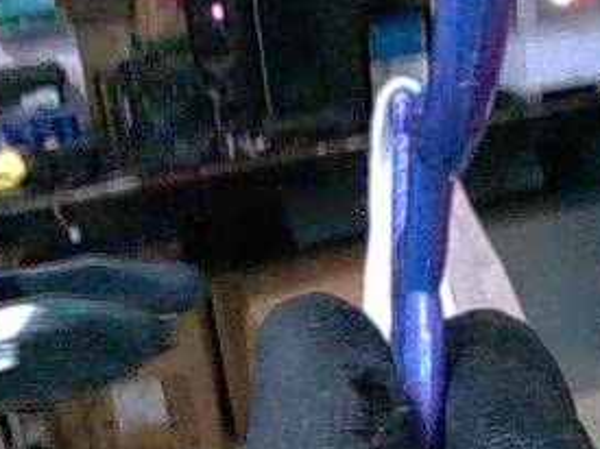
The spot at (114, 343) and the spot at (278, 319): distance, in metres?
0.137
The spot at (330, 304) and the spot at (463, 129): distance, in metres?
0.023
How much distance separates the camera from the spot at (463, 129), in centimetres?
8.0
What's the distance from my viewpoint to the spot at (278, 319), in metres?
0.090
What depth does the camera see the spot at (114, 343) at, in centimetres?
21.8
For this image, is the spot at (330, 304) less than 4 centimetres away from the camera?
Nope
